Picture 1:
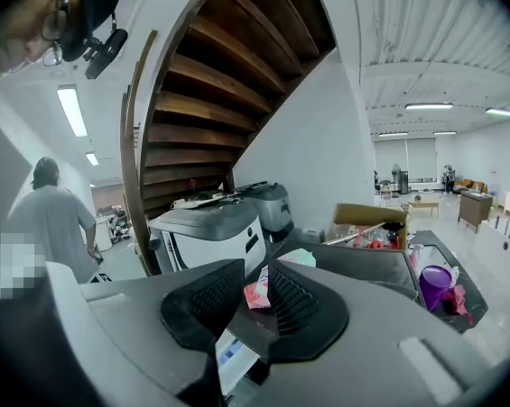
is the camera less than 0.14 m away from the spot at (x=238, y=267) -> Yep
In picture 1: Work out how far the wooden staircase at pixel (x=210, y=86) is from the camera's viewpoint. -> 0.76 m
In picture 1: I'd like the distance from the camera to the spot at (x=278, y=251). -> 0.64 m
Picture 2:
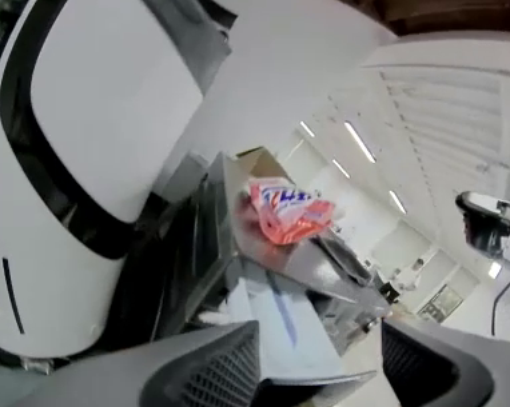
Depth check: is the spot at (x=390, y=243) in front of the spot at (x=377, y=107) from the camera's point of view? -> Nope
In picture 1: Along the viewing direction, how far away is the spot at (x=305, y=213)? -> 1.55 m
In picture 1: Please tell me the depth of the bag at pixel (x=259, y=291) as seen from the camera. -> 0.29 m
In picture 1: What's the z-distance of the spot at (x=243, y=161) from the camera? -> 1.83 m
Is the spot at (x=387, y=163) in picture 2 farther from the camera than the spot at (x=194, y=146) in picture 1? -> Yep
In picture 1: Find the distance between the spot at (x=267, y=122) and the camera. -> 1.46 m
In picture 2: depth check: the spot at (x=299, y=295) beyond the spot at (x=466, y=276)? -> Nope
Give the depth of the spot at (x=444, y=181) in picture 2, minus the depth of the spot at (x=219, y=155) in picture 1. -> 0.69 m
